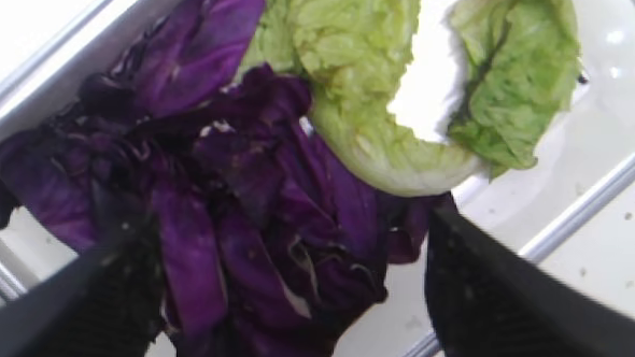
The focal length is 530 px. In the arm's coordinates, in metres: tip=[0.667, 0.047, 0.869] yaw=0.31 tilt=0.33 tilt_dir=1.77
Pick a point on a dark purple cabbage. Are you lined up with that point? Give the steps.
Dark purple cabbage: at (280, 243)
Spot straight below the gripper: (286, 200)
Offset right in the image: about -0.002 m
Offset up in the image: about -0.016 m
Image right, in the arm's axes = (cos(yaw), sin(yaw)) = (cos(0.31), sin(0.31)) = (0.952, 0.305)
Image up, in the arm's axes = (-sin(yaw), cos(yaw)) = (-0.305, 0.952)
Move = offset right * image right + offset up * image up = -0.002 * (0.952, 0.305) + (-0.016) * (-0.305, 0.952) = (0.003, -0.016) m
New position = tip + move = (0.667, 0.047) + (0.003, -0.016) = (0.670, 0.031) m
Length of the move = sqrt(0.003^2 + (-0.016)^2) = 0.016 m
Lined up (within 0.02 m)? 0.016 < 0.02, so yes
